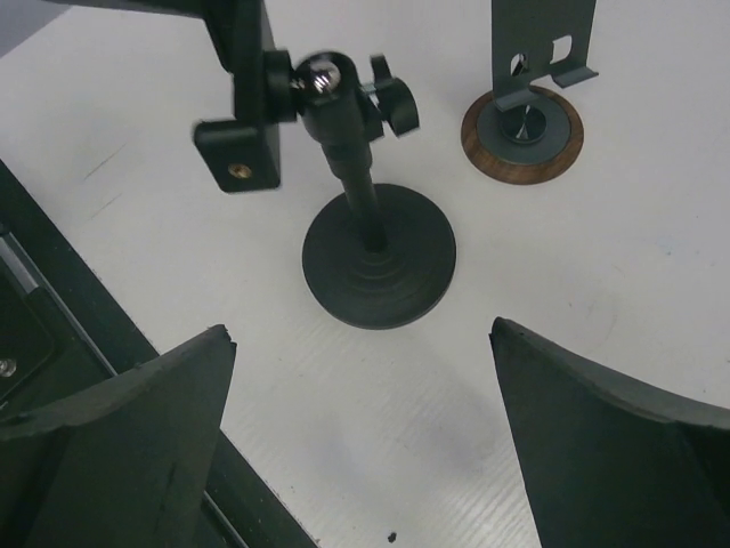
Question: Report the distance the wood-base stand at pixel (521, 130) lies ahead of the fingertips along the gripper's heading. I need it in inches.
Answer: 8.7in

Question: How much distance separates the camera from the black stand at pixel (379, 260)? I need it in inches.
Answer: 12.4in

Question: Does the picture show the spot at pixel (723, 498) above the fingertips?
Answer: no

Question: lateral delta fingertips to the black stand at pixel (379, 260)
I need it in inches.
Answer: right by 0.4in

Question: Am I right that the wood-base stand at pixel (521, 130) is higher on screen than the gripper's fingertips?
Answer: yes

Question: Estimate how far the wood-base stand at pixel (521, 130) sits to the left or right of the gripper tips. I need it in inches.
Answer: right by 4.7in

